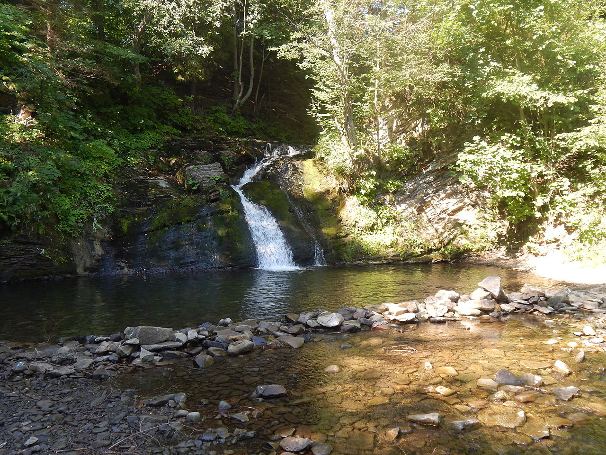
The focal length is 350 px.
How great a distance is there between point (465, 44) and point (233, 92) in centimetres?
1675

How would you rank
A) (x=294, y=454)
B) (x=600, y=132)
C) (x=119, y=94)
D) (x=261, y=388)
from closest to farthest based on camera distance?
(x=294, y=454), (x=261, y=388), (x=600, y=132), (x=119, y=94)

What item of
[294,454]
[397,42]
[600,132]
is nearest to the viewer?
[294,454]

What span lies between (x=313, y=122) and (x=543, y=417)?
24114 millimetres

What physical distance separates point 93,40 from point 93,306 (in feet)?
39.2

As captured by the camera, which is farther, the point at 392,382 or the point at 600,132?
the point at 600,132

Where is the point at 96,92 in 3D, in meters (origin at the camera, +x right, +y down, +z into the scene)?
(-8.88, -5.81, 15.02)

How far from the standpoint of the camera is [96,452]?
2.76 metres

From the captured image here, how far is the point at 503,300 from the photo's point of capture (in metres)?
7.04

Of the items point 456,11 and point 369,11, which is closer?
point 456,11

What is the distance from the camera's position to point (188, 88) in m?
22.7

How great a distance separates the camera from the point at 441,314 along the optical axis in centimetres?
642

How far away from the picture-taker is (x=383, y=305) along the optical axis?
6.83 meters

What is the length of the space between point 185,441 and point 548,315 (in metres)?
6.60

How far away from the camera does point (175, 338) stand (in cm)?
525

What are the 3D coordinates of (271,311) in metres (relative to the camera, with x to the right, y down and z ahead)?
(-0.65, 1.71, 7.16)

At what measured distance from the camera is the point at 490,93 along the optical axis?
10742 mm

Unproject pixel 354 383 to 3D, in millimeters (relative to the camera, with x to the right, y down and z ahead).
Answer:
(601, 1803, 4055)

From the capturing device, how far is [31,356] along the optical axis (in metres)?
4.65

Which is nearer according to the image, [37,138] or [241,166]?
[37,138]

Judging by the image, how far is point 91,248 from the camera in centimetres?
1184

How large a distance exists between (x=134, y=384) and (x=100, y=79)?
607 inches

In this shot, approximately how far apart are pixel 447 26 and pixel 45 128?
13.8 meters
